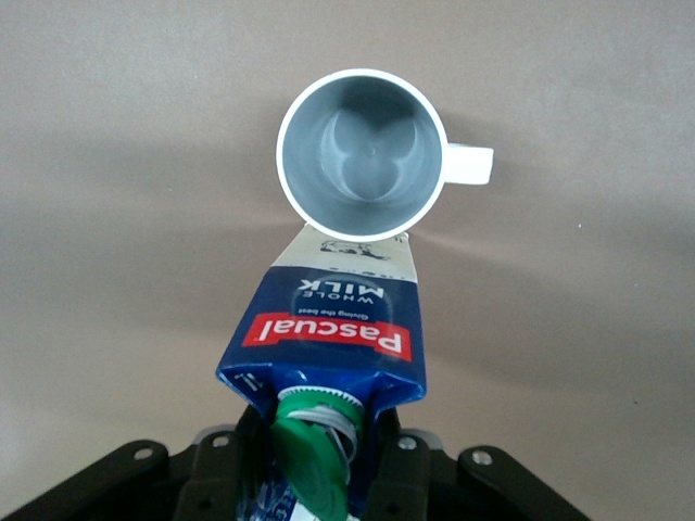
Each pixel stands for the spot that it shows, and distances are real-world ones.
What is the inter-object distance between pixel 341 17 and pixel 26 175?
0.273 meters

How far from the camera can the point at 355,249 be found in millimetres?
208

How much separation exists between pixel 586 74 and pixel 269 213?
23.2 cm

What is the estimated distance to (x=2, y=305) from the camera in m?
0.371

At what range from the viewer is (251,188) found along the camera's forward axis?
1.024 ft

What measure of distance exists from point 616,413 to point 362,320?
11.65 inches

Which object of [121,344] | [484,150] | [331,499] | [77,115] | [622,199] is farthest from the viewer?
[121,344]

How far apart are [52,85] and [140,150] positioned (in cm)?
7.7

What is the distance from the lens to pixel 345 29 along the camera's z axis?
0.272 meters

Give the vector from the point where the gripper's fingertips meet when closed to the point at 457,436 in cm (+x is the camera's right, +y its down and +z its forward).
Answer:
(10.1, 8.4, 19.3)

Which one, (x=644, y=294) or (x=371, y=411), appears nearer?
(x=371, y=411)

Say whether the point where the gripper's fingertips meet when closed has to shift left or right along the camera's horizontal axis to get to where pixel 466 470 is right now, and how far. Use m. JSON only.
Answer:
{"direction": "right", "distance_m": 0.040}

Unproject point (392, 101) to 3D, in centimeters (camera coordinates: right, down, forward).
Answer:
(2.7, -10.5, 26.9)

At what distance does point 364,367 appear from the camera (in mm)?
126

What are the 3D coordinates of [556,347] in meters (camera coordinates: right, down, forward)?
(0.158, 0.064, 0.322)

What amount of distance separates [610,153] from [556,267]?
84mm

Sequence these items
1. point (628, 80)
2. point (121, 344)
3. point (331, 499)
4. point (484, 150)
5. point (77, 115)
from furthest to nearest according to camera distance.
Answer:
point (121, 344) → point (77, 115) → point (628, 80) → point (484, 150) → point (331, 499)

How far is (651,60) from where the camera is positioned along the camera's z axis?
0.258 metres

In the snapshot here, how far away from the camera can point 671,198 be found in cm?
28.0

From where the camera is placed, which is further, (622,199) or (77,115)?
(77,115)

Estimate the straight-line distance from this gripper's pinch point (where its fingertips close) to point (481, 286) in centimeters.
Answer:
19.0

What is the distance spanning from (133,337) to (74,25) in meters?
0.242

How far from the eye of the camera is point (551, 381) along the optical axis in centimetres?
33.1

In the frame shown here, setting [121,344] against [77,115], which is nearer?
[77,115]

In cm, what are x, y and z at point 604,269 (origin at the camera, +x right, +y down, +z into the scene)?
(18.2, 0.3, 30.0)

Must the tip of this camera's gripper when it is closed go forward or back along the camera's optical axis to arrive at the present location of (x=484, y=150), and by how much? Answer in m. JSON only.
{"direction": "forward", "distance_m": 0.044}

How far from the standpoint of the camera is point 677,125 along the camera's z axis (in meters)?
0.267
